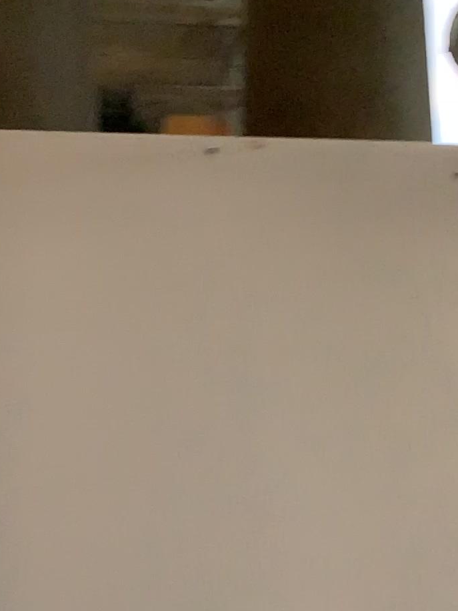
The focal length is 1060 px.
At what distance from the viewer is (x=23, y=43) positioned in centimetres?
182

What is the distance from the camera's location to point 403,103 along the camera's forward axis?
6.24ft

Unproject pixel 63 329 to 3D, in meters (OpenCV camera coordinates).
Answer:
(-0.25, 0.04, 1.63)

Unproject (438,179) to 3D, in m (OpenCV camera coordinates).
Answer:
(0.35, -0.21, 1.73)

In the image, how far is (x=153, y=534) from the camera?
1.62 meters

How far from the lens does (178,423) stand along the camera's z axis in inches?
64.7

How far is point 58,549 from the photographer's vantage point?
5.25ft

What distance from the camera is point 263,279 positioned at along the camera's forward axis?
5.53 ft

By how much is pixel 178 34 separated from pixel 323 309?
3455 millimetres

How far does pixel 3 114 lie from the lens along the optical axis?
69.7 inches

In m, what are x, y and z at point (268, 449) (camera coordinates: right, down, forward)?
(0.06, 0.22, 1.66)

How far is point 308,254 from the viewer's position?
1698 mm

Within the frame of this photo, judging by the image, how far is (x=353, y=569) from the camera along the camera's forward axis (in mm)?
1660
